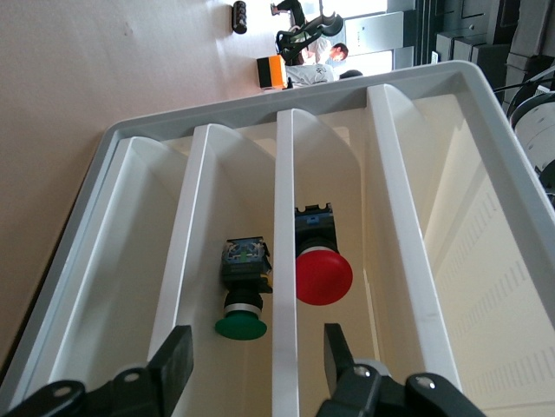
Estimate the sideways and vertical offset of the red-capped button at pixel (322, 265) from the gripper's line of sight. Needs 3 centimetres to the right and 3 centimetres up to point at the red-capped button at pixel (322, 265).
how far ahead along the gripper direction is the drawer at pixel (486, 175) Roughly 6 centimetres ahead of the tips.
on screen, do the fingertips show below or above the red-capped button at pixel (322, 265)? The fingertips appear below the red-capped button at pixel (322, 265) in the picture.
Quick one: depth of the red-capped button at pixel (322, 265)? It's roughly 19 centimetres from the lens.
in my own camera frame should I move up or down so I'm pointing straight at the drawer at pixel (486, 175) That's a move up.
